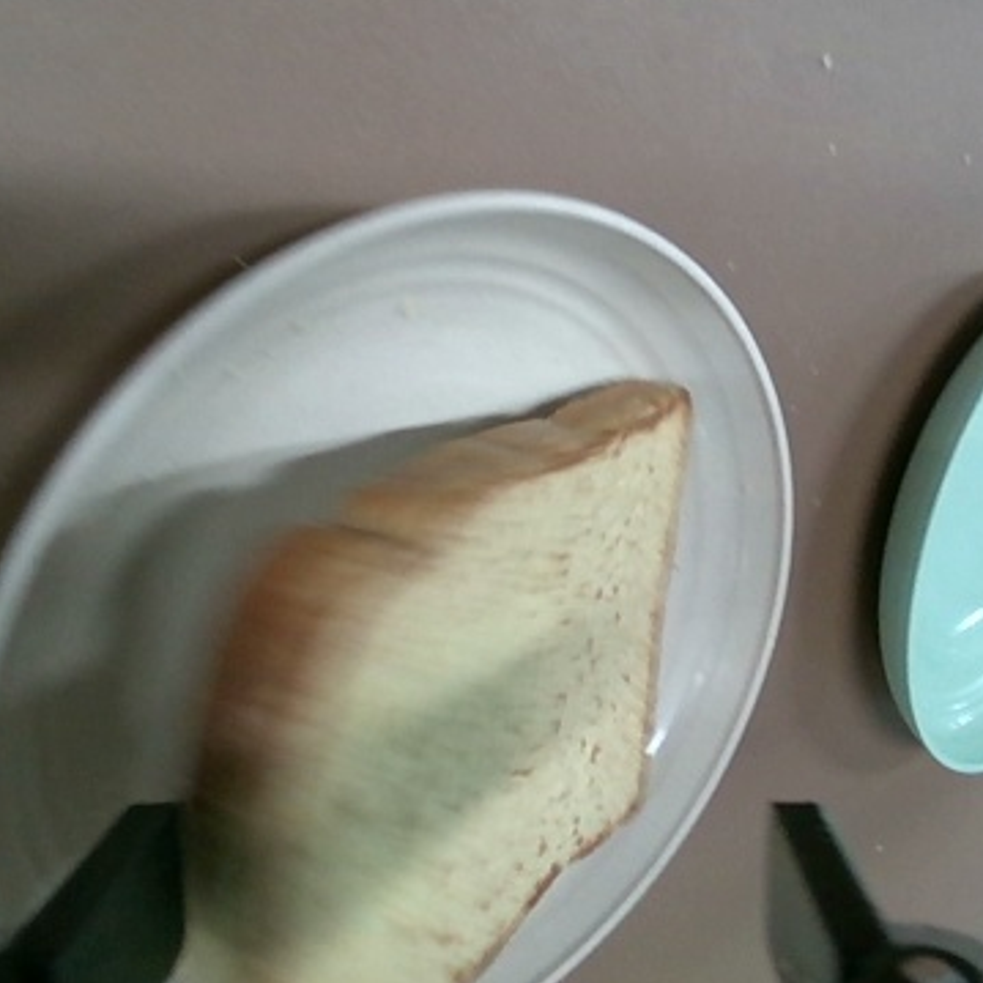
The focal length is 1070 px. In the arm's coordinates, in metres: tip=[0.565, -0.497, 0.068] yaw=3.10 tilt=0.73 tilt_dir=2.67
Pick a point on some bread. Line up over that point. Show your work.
Bread: at (483, 639)
Going straight down, the gripper lands at: (417, 774)
Gap right in the picture ≈ 0.020 m
Gap up in the picture ≈ 0.014 m
Picture right, in the arm's axes = (cos(yaw), sin(yaw)) = (cos(3.10), sin(3.10)) = (-0.999, 0.042)
Picture up, in the arm's axes = (-sin(yaw), cos(yaw)) = (-0.042, -0.999)
Move = gap right × picture right + gap up × picture up = 0.020 × (-0.999, 0.042) + 0.014 × (-0.042, -0.999) = (-0.021, -0.013) m
Target = tip + move = (0.565, -0.497) + (-0.021, -0.013) = (0.544, -0.510) m
Distance to move = √((-0.021)² + (-0.013)²) = 0.025 m
Lined up to begin with (within 0.02 m)? 0.025 ≥ 0.02, so no
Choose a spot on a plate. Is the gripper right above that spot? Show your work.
Plate: at (346, 310)
Going straight down, the gripper lands at: (417, 774)
Gap right in the picture ≈ 0.023 m (measured parallel to the ground, though from here the point appears left of the landing spot)
Gap up in the picture ≈ 0.065 m
Picture right, in the arm's axes = (cos(yaw), sin(yaw)) = (cos(3.10), sin(3.10)) = (-0.999, 0.042)
Picture up, in the arm's axes = (-sin(yaw), cos(yaw)) = (-0.042, -0.999)
Move = gap right × picture right + gap up × picture up = 0.023 × (-0.999, 0.042) + 0.065 × (-0.042, -0.999) = (-0.026, -0.064) m
Target = tip + move = (0.565, -0.497) + (-0.026, -0.064) = (0.539, -0.561) m
Distance to move = √((-0.026)² + (-0.064)²) = 0.069 m
Lined up (within 0.02 m)? 0.069 ≥ 0.02, so no
